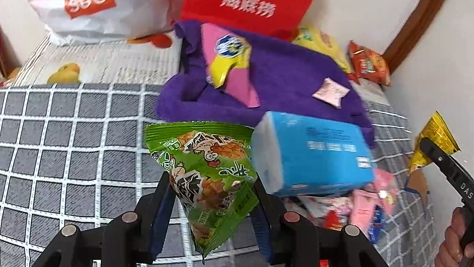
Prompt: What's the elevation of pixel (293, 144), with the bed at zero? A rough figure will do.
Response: 0.06 m

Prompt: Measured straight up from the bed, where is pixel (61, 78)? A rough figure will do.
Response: 0.00 m

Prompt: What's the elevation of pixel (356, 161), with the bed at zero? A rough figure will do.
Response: 0.06 m

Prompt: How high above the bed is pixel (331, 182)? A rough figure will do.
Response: 0.05 m

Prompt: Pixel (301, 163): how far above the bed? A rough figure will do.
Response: 0.06 m

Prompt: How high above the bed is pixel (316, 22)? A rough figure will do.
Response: 0.06 m

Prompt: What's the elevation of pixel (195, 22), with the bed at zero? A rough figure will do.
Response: 0.04 m

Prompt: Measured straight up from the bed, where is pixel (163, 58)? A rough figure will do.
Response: 0.00 m

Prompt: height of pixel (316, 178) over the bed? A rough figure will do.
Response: 0.05 m

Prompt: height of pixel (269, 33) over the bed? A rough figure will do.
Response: 0.04 m

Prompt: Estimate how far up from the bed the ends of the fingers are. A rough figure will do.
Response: 0.08 m

